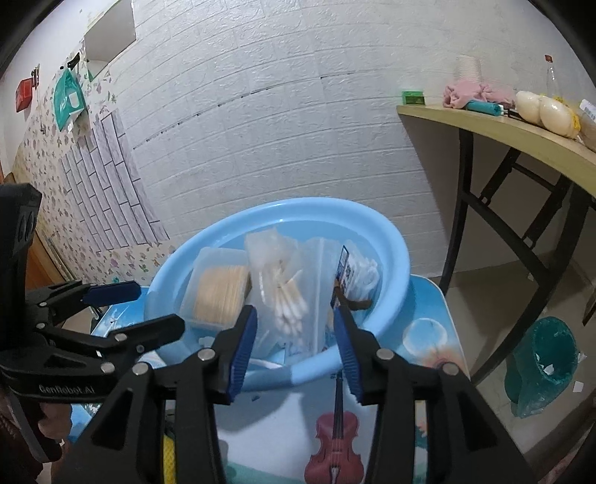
**depth of the spot at pixel (146, 140)
I need it in mm.**
601 millimeters

**Could you figure out which of the spot at pixel (370, 171) and the spot at pixel (371, 368) is farther away?**
The spot at pixel (370, 171)

**Can you tell how far the spot at pixel (237, 138) is from the camera? I need it in mm.**
600 millimeters

**quick check: the spot at pixel (343, 153) or the spot at pixel (296, 235) closer to cam?**
The spot at pixel (296, 235)

